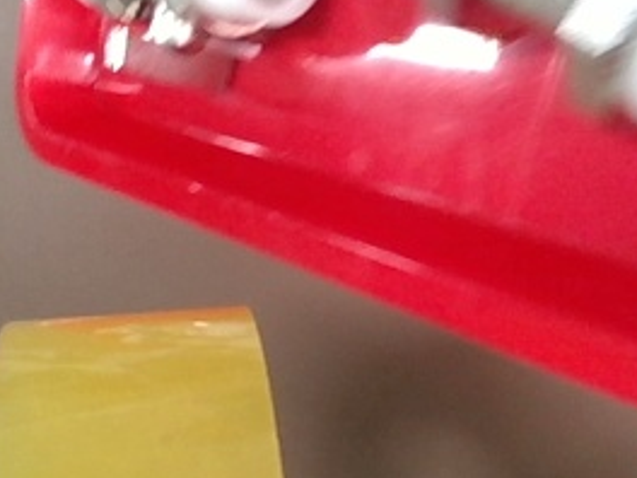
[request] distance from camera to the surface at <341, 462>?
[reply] around 302 mm
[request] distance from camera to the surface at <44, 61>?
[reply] around 390 mm
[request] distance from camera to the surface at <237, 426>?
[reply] around 150 mm
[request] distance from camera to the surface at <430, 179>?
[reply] around 274 mm
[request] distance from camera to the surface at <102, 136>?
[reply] around 364 mm
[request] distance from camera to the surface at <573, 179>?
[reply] around 242 mm
